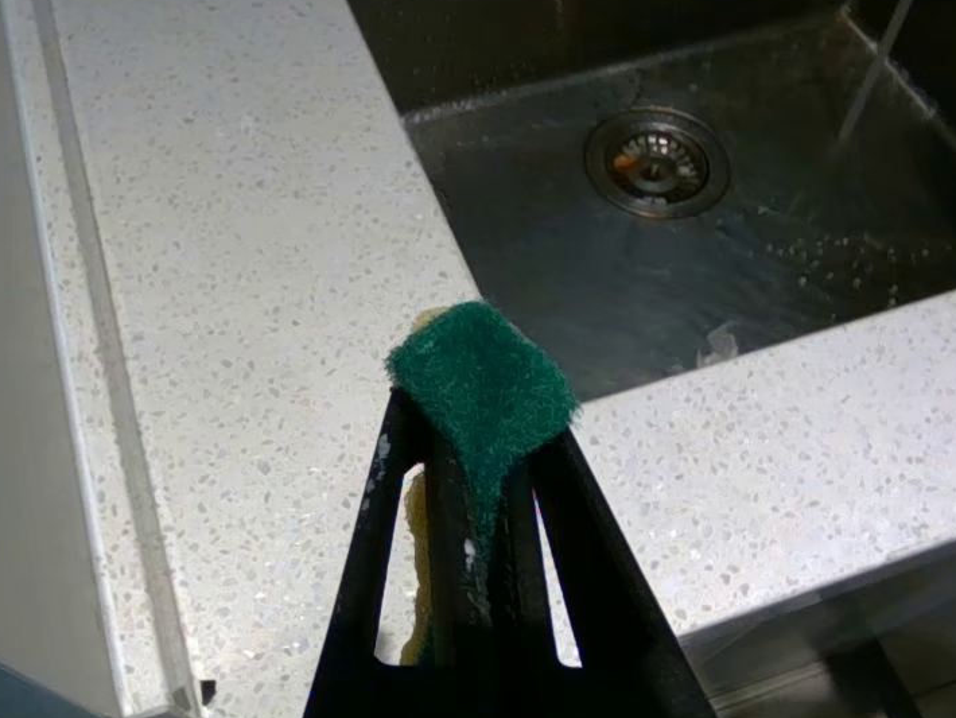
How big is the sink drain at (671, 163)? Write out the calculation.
Actual size ≈ 11.7 cm
Edges: (586, 163), (726, 163)
Size in the image = 726 - 586 = 140 px
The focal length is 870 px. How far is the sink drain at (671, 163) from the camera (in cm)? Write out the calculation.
Distance from the camera = focal length × actual size / size in the image = 870 × 11.7 / 140 = 72.7 cm
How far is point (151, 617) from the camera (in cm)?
27.9
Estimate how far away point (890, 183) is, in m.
0.71
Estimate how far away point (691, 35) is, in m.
0.76
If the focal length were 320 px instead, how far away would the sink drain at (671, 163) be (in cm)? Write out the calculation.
Distance from the camera = focal length × actual size / size in the image = 320 × 11.7 / 140 = 26.7 cm
